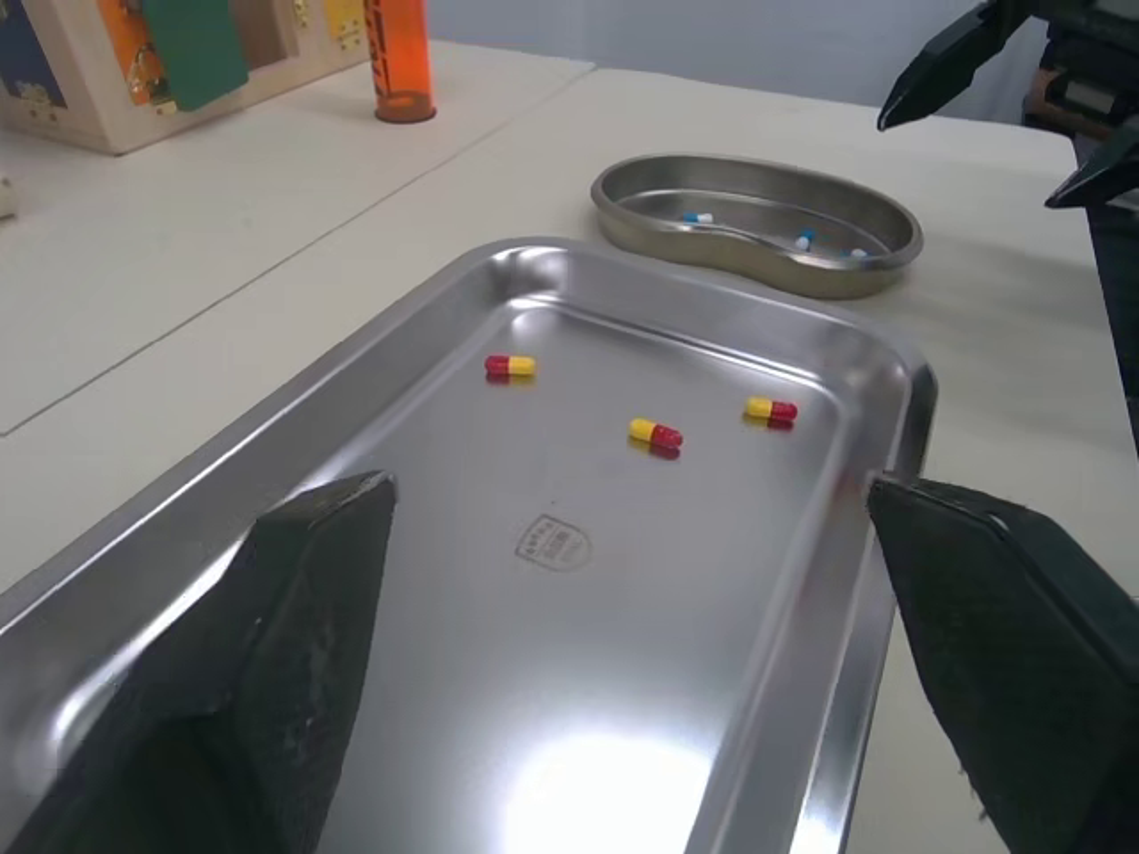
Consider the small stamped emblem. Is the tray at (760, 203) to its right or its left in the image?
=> Right
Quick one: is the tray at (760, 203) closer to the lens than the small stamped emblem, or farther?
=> Farther
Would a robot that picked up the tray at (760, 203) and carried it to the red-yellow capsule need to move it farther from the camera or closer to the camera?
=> Closer
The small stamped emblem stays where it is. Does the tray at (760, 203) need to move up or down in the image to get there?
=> Down
